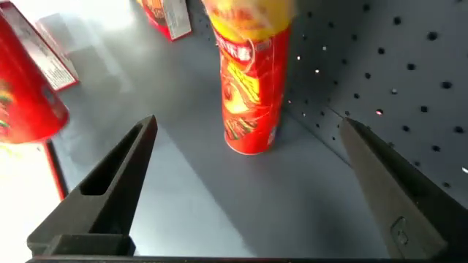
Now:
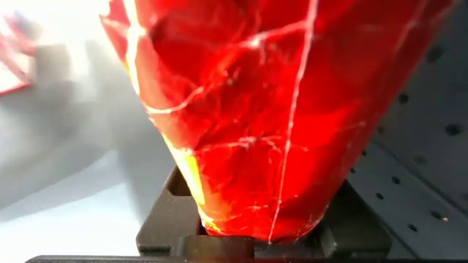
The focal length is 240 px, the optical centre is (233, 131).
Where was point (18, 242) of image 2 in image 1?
hidden
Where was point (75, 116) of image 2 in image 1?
[115, 99]
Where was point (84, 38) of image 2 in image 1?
[100, 40]
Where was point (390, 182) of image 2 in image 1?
[321, 113]
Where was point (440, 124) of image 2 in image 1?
[332, 76]
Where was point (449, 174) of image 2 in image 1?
[340, 101]
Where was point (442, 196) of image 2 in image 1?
[340, 113]
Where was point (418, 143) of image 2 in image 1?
[327, 88]
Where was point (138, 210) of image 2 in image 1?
[176, 151]
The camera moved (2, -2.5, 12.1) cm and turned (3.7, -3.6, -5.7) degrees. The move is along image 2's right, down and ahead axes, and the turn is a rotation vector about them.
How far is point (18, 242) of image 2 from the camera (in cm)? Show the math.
Same point in image 1: hidden, so can't triangulate
Depth by eye ≈ 18.5 cm
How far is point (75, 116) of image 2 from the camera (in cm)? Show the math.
Same point in image 1: (115, 99)
Lens distortion: small
Corrected for the turn = (115, 99) rotated by (-3.7, 3.6, 5.7) degrees = (137, 105)
Parallax in x = 137 − 75 = 62 px
Pixels from centre = 137 − 233 = -96 px
Depth = (focal length × move right − pixels from centre × move ahead) / parallax = (240 × 2 − (-96) × 12.1) / 62 = (480 − (-1161.6)) / 62 = 1641.6 / 62 = 26.5 cm
